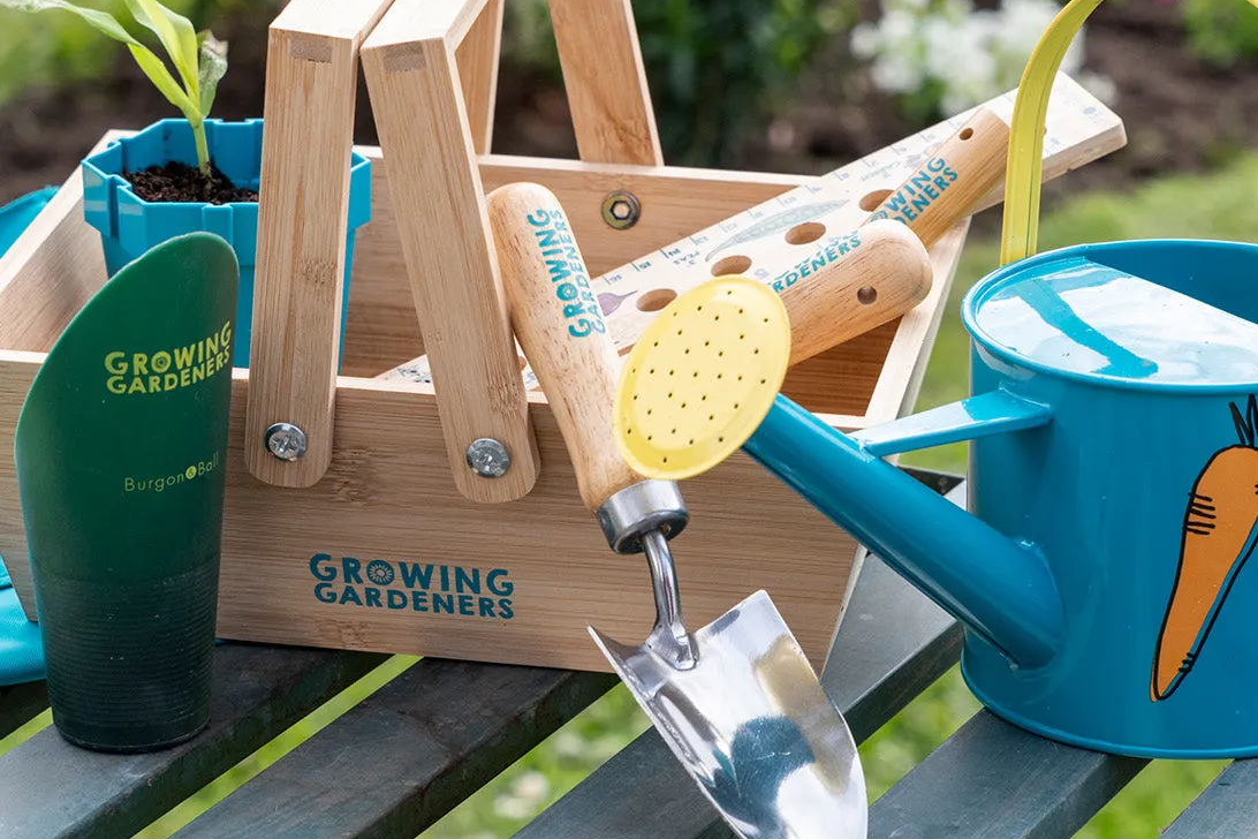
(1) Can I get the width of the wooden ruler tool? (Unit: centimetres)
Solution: ~5.2 cm
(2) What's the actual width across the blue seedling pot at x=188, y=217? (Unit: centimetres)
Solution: ~9.3 cm
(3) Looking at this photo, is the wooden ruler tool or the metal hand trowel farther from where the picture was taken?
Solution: the wooden ruler tool
